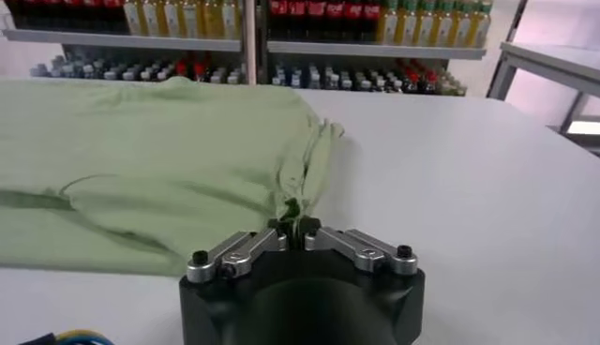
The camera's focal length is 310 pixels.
The point at 481,40 and the point at 229,171: which one is nearer to the camera?
The point at 229,171.

How much distance lies between the point at 229,171 and the point at 481,40, point to point in inches?
52.9 inches.

please estimate depth for the point at 341,211
I need it in inches.
10.6 inches.

Camera-to-point at 235,63 range in inches?
56.1 inches.

Of the two, the point at 260,147 and the point at 28,293, which is closest to the camera?
The point at 28,293.

If I drew a straight line from the point at 28,293 to the point at 260,147, how long would it be in inches?
8.3 inches.

depth from camera for the point at 500,67
I need it in inches.
45.8 inches.

Checking: how far is the point at 500,67 from the point at 235,63 in inches?
43.0 inches.

